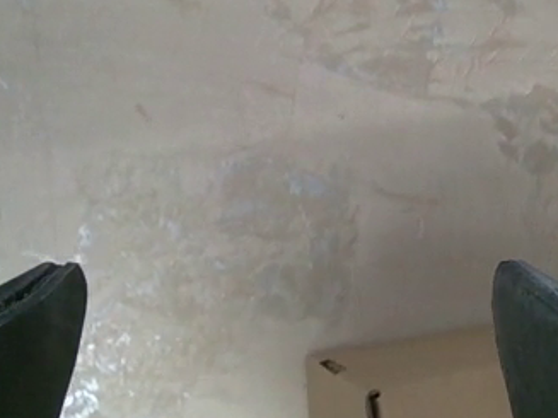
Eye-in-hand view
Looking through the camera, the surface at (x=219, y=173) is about 38.6 cm away.
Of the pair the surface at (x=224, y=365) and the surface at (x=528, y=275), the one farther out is the surface at (x=224, y=365).
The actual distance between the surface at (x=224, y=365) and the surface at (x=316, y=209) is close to 9.2 cm.
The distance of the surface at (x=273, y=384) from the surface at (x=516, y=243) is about 14.9 cm.
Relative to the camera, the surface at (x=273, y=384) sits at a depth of 37.6 cm.
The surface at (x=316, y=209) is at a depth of 38.8 cm.
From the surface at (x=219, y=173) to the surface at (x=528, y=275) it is 26.7 cm.
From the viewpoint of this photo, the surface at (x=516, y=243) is 39.3 cm away.
